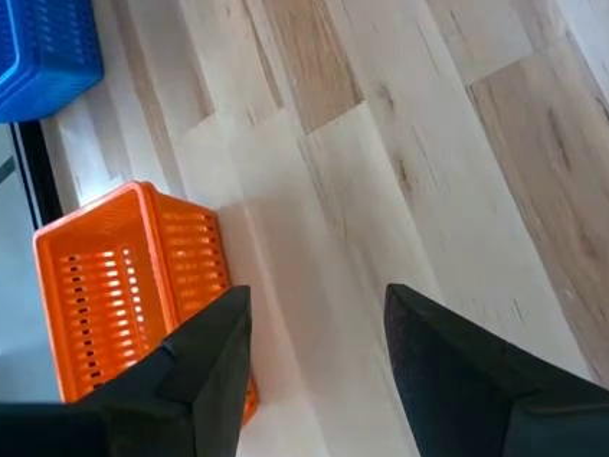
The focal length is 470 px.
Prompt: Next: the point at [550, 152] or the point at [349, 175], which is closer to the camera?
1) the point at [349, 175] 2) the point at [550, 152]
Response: 2)

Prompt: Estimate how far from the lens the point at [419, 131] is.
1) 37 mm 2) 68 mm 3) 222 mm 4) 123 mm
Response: 3)

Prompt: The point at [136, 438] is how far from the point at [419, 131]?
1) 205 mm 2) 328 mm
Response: 1)

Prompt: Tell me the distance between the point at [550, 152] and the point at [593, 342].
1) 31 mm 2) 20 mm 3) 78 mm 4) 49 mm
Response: 3)

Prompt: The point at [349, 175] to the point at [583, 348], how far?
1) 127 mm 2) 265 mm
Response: 1)

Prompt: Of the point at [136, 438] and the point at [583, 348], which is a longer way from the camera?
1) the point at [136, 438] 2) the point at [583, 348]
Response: 2)

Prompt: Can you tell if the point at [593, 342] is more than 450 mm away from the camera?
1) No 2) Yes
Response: 1)

